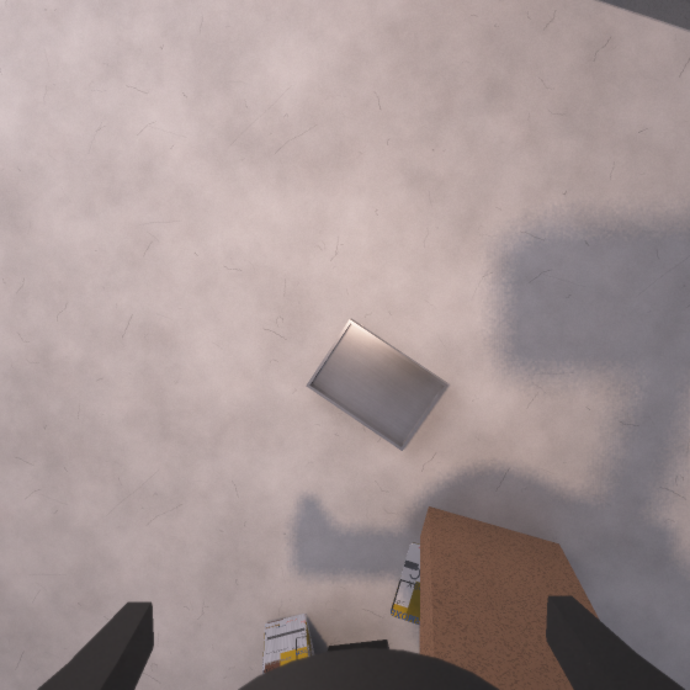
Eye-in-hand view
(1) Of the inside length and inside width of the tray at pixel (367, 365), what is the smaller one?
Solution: 1.9 inches
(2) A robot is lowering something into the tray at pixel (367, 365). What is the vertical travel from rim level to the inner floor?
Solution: 0.3 inches
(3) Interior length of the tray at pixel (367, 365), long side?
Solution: 2.8 inches
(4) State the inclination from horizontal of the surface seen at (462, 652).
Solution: 90°
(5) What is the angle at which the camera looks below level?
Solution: 80°
